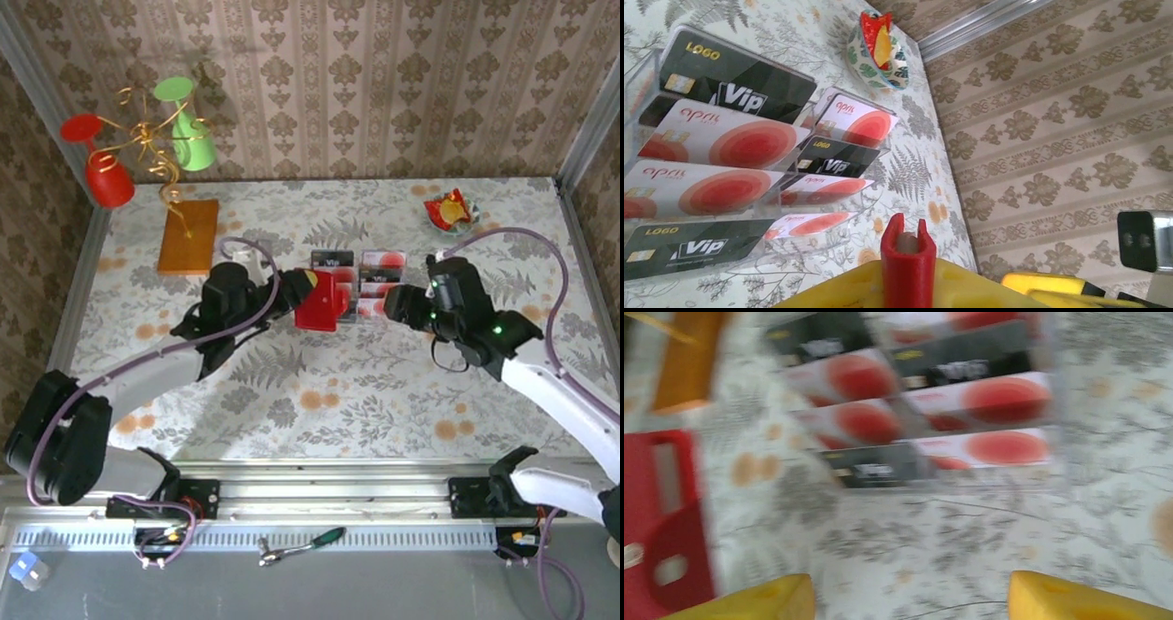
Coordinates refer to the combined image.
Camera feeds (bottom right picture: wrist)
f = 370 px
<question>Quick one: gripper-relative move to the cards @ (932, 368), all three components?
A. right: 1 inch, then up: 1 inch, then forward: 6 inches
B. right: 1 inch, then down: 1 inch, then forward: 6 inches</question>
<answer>A. right: 1 inch, then up: 1 inch, then forward: 6 inches</answer>
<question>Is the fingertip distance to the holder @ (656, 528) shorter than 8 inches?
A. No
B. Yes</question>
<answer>B. Yes</answer>
